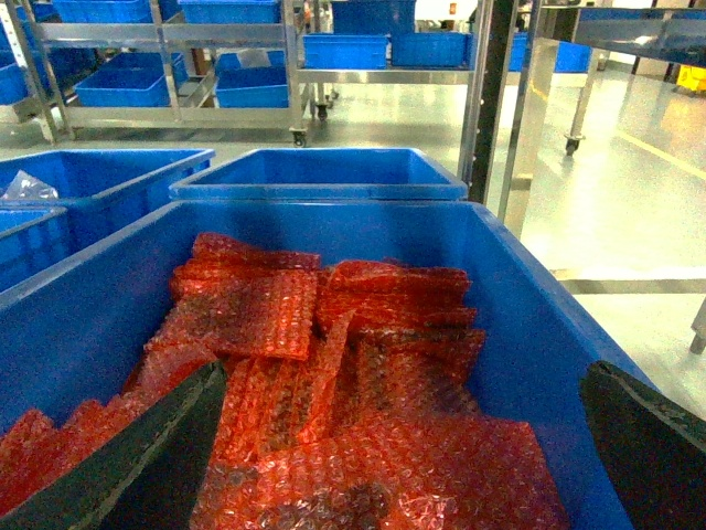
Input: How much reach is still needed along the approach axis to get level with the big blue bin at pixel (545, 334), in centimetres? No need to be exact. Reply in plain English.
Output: Estimated 14 cm.
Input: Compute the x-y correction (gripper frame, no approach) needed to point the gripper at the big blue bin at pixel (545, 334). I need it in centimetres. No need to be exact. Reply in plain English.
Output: Move 10 cm to the right and 10 cm down.
